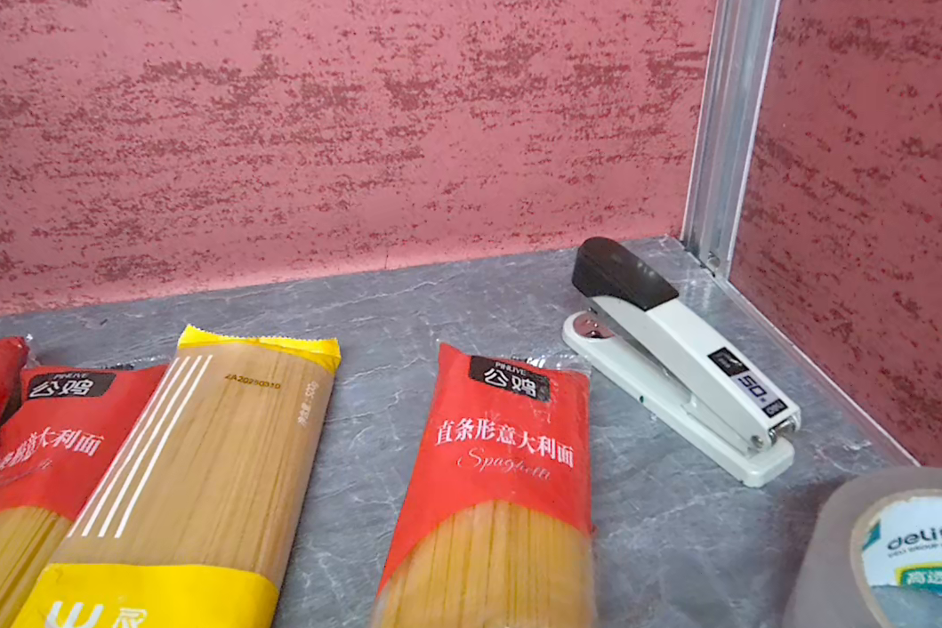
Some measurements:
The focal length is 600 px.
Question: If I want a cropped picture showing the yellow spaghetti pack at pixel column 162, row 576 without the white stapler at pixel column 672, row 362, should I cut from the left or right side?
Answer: right

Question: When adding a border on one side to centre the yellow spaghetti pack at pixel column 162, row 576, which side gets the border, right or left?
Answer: left

